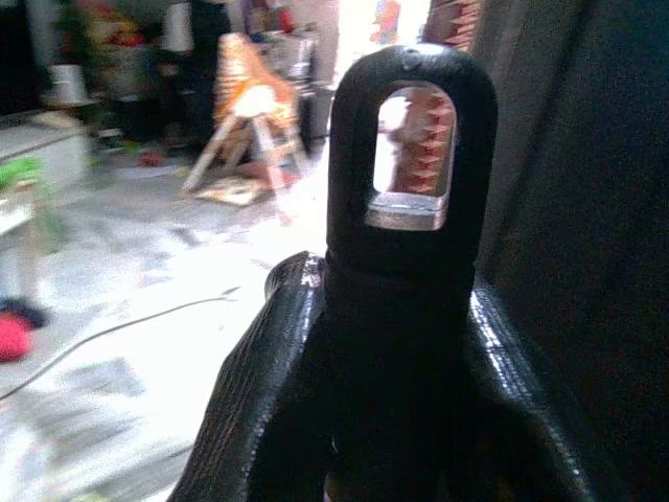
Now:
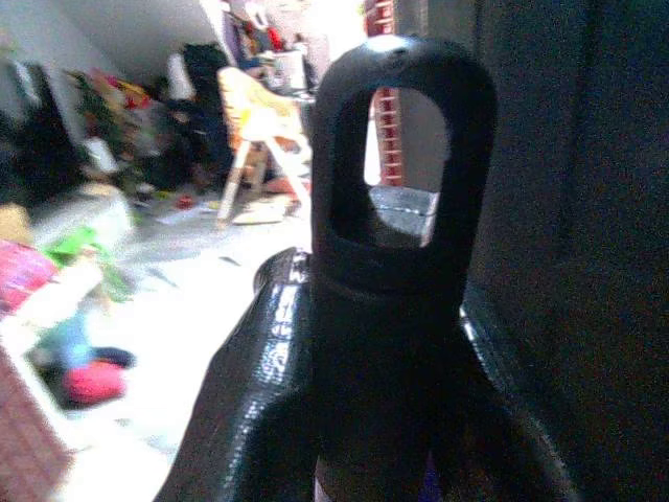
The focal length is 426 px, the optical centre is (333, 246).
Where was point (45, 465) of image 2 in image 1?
out of view
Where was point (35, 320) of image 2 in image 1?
out of view
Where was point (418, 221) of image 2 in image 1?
moved
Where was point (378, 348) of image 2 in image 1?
on the gripper
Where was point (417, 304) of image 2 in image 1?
on the gripper
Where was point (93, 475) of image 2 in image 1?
out of view
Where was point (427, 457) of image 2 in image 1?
on the gripper
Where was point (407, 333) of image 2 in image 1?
on the gripper
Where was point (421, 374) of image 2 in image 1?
on the gripper
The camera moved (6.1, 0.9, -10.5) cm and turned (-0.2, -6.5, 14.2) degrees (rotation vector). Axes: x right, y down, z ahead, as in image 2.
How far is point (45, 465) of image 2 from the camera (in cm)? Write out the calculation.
Same point in image 1: out of view, so can't triangulate
Depth ~ 102.4 cm
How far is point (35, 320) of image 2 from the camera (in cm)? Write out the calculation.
Same point in image 1: out of view, so can't triangulate
Depth ~ 110.3 cm
